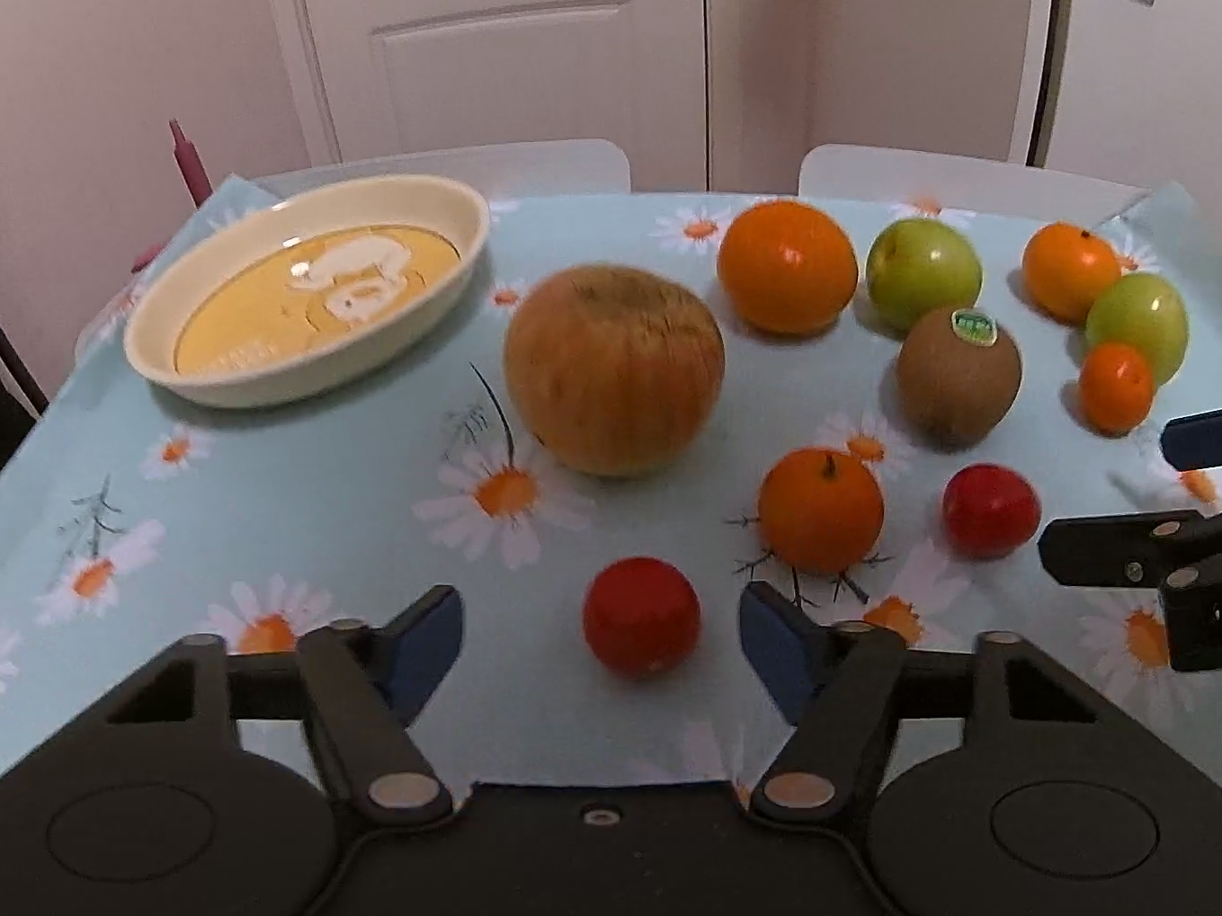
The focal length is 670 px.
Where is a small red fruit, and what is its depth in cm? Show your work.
Position in the image: (640, 615)
Edges: (586, 644), (694, 590)
Size in pixels = √((694 − 586)² + (644 − 590)²) = 121 px
Real size ≈ 3.1 cm
Distance = focal length × real size ÷ size in pixels = 670 × 3.1 ÷ 121 = 17.2 cm
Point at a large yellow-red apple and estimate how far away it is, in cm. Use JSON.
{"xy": [613, 368], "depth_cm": 18.8}
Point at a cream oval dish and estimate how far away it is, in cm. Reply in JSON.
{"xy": [450, 278], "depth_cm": 27.1}
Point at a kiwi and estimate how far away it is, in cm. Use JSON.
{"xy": [958, 377], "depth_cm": 21.4}
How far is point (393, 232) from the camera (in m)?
0.373
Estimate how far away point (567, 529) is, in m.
0.217
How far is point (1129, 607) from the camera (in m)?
0.170
